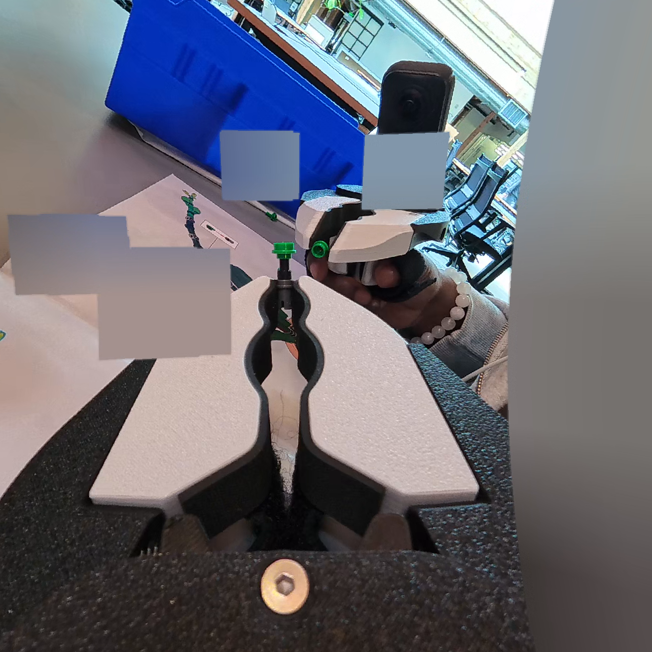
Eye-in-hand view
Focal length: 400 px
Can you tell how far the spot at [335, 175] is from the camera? That's 37.3 cm.
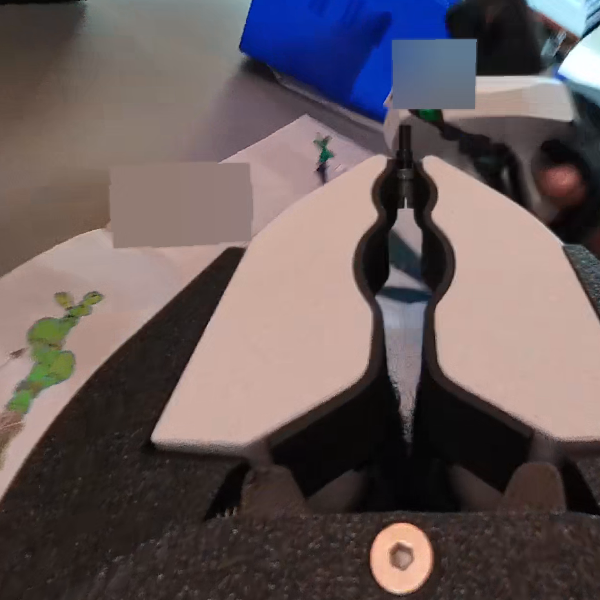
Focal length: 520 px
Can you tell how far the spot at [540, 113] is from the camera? That's 13.5 cm.
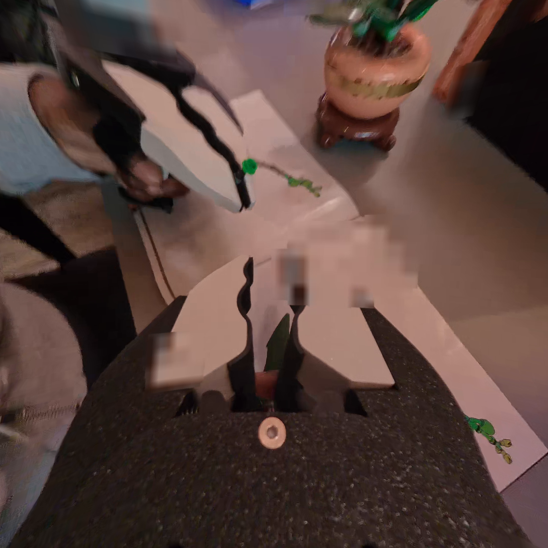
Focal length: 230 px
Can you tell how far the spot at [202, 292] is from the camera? That's 9.4 cm.
